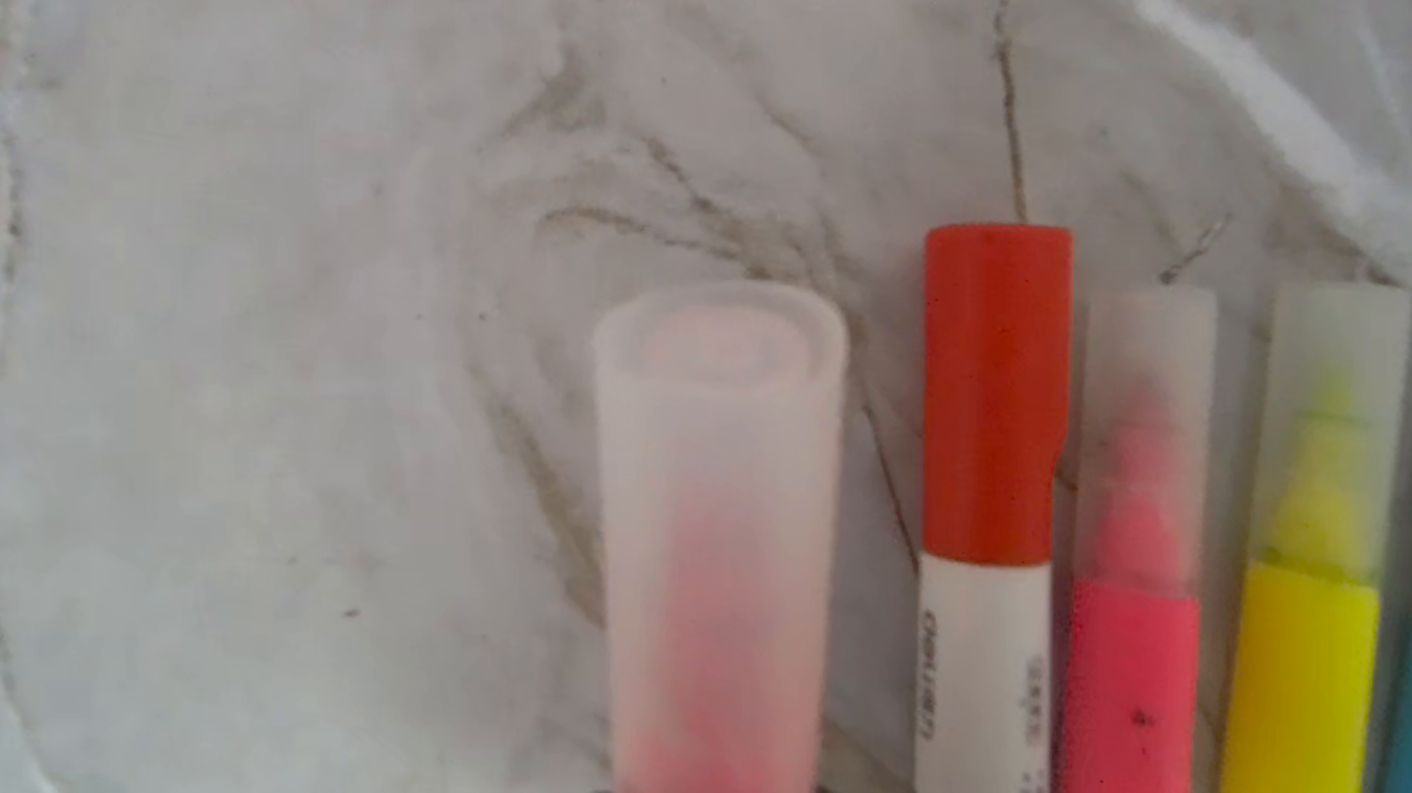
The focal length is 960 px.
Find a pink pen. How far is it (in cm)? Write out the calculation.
Location: (1154, 329)
Edge pixels: (1060, 721), (1193, 727)
Span in pixels = √((1193 − 1060)² + (727 − 721)²) = 133 px
Actual span ≈ 1.6 cm
Depth = focal length × actual span / span in pixels = 960 × 1.6 / 133 = 11.5 cm
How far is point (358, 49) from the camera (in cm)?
12.2
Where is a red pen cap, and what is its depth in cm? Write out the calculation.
Location: (992, 270)
Edge pixels: (925, 394), (1069, 395)
Span in pixels = √((1069 − 925)² + (395 − 394)²) = 144 px
Actual span ≈ 1.7 cm
Depth = focal length × actual span / span in pixels = 960 × 1.7 / 144 = 11.3 cm
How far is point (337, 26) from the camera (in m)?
0.122
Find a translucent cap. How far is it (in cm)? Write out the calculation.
Location: (1335, 370)
Edge pixels: (1314, 568), (1346, 283)
Span in pixels = √((1346 − 1314)² + (568 − 283)²) = 287 px
Actual span ≈ 3.7 cm
Depth = focal length × actual span / span in pixels = 960 × 3.7 / 287 = 12.4 cm
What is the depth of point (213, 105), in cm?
11.9
